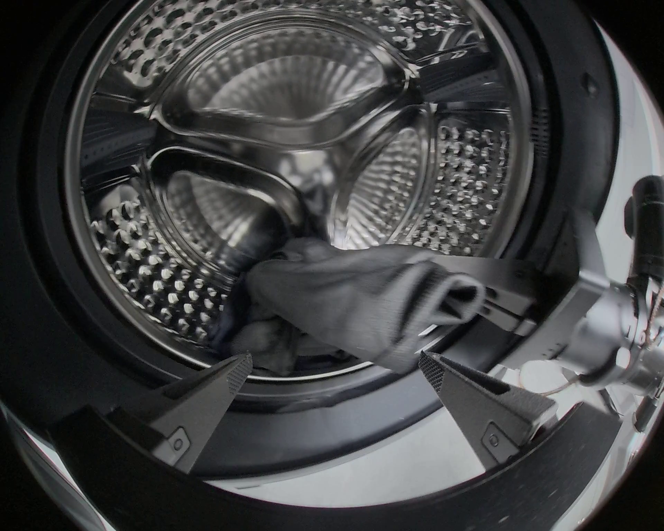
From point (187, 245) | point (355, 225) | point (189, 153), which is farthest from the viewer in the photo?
point (355, 225)

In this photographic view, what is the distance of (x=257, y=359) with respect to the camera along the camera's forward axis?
137 millimetres

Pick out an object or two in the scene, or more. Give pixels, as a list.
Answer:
- dark rubber door seal [41,331]

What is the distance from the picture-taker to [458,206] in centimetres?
27.2

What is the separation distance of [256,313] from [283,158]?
206mm

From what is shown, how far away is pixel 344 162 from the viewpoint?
0.808 feet

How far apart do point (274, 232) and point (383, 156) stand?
225 millimetres

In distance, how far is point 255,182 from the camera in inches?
9.19

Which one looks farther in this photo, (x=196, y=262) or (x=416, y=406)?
(x=196, y=262)

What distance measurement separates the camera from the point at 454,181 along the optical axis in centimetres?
26.8

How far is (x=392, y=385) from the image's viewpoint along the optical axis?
0.152 m

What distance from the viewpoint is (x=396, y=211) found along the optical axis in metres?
0.361

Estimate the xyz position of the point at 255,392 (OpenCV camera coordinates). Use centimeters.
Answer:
(-5.9, 9.8, 11.3)

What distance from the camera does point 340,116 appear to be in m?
0.211

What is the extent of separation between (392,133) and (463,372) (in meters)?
0.332

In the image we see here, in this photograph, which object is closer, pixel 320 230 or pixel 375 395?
pixel 375 395

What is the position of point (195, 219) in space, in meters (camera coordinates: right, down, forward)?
(-0.214, -0.071, 0.235)

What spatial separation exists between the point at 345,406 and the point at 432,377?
101 millimetres
